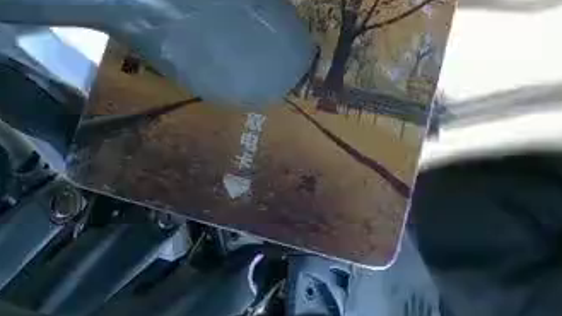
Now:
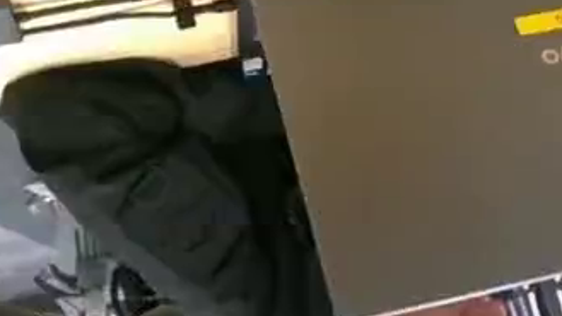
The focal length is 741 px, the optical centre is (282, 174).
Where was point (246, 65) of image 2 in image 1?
out of view
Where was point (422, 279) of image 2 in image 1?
out of view
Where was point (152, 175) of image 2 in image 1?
[558, 279]
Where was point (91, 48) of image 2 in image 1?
[496, 141]
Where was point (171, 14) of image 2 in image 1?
out of view
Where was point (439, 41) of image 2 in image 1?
out of view
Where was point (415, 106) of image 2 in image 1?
out of view
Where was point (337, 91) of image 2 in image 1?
out of view
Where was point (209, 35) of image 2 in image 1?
out of view
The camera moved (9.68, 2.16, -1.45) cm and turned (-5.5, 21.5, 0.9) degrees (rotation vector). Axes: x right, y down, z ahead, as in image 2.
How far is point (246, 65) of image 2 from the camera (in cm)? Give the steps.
Same point in image 1: out of view, so can't triangulate
Depth ≈ 67.9 cm
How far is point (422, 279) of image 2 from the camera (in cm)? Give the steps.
Same point in image 1: out of view, so can't triangulate
Depth ≈ 36.5 cm
